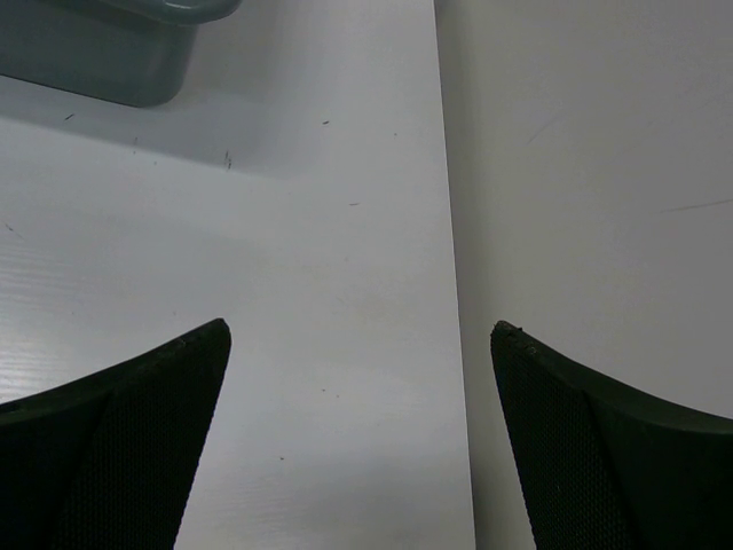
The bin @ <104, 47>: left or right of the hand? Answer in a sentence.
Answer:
I'm going with left.
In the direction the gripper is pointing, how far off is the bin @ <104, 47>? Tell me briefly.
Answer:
Roughly 21.5 centimeters.
